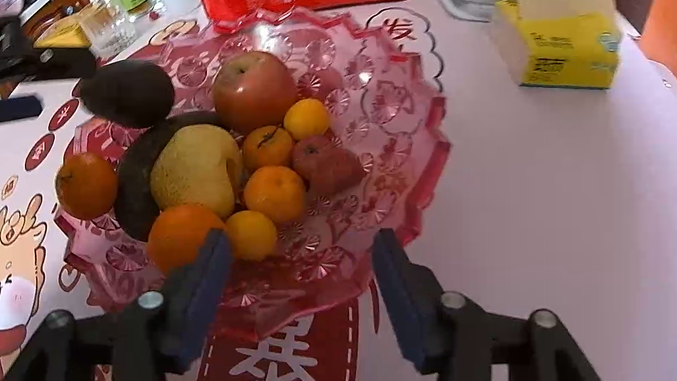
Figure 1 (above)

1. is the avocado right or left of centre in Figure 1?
left
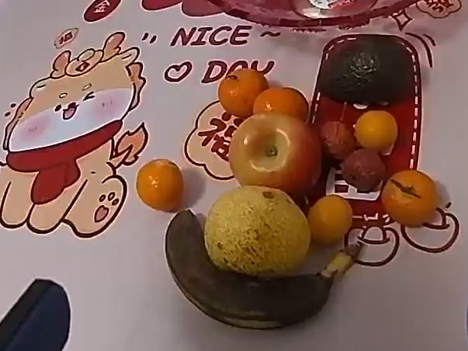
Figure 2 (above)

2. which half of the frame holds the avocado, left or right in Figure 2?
right
